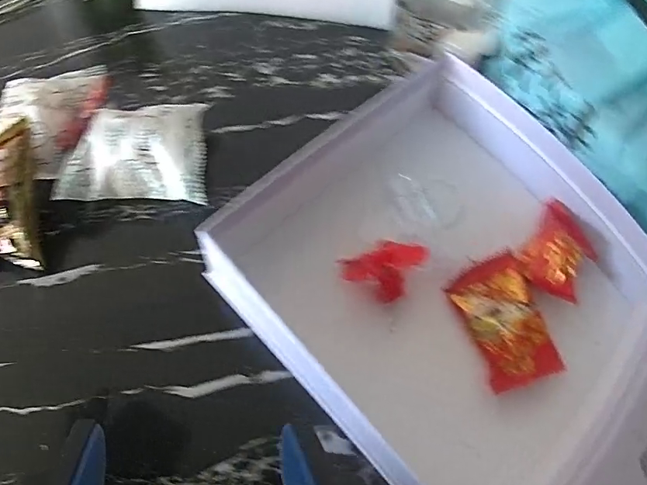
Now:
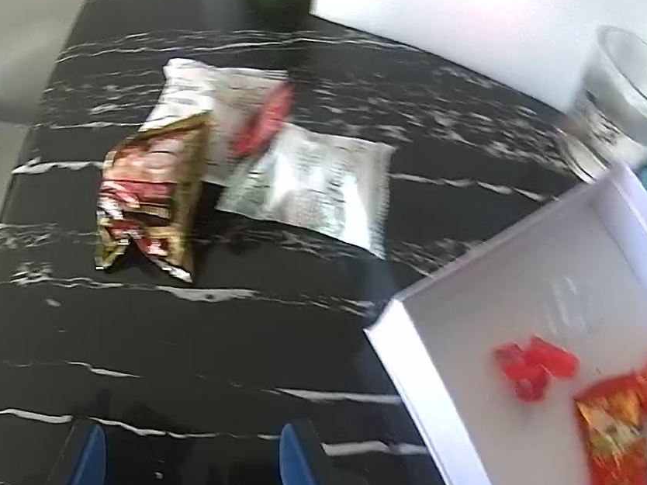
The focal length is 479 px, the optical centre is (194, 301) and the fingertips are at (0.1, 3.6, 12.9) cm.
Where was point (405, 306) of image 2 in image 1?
[213, 238]
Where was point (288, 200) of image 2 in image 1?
[111, 175]
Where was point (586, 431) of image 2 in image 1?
[467, 321]
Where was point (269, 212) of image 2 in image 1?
[99, 191]
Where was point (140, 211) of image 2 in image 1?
out of view
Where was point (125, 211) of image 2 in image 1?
out of view
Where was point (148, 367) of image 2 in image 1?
[20, 353]
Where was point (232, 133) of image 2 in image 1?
[59, 131]
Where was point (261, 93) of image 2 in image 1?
[83, 90]
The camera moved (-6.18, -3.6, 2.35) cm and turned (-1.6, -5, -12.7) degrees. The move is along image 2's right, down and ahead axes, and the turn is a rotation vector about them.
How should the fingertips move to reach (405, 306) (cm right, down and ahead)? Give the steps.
In image 1: (213, 238)
Lens distortion: too large to triangulate
Depth by eye ~ 22.1 cm
Right of the camera ~ 10.4 cm
Down from the camera ~ 0.3 cm
Offset = (right, down, depth) - fingertips = (10.4, 0.3, 22.1) - (0.1, 3.6, 12.9) = (10.3, -3.3, 9.2) cm
Between the fingers? no
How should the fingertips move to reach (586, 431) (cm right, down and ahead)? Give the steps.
In image 1: (467, 321)
Lens distortion: too large to triangulate
Depth by eye ~ 20.5 cm
Right of the camera ~ 23.4 cm
Down from the camera ~ 7.7 cm
Offset = (right, down, depth) - fingertips = (23.4, 7.7, 20.5) - (0.1, 3.6, 12.9) = (23.3, 4.1, 7.6) cm
Between the fingers? no
